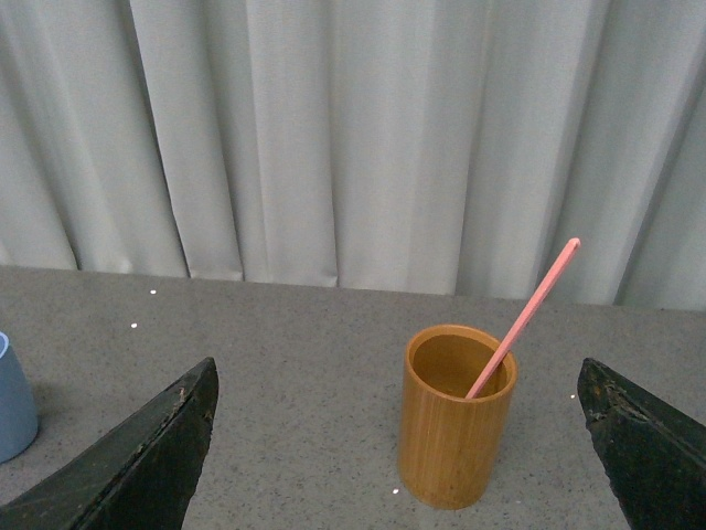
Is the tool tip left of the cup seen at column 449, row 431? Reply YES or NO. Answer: YES
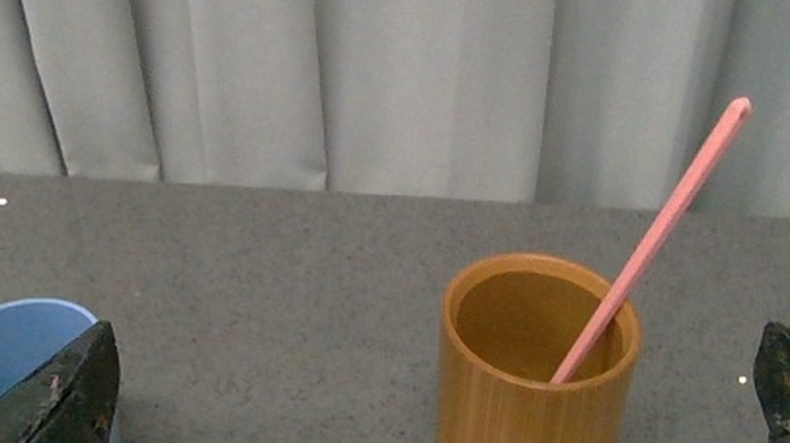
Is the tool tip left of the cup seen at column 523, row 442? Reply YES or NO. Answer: YES
